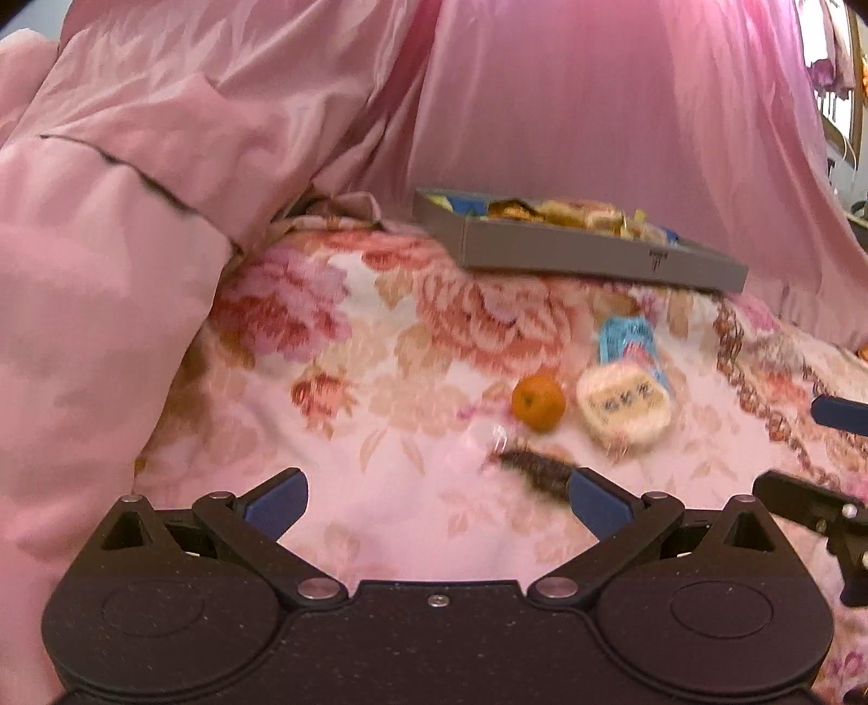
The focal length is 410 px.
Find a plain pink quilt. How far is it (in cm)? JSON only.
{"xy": [152, 155], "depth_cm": 17.0}
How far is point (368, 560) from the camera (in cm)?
16.4
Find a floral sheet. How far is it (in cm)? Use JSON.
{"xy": [348, 353], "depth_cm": 27.6}
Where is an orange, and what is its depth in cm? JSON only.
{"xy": [537, 397], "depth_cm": 25.1}
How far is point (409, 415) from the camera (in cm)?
25.2
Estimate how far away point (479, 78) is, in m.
0.408
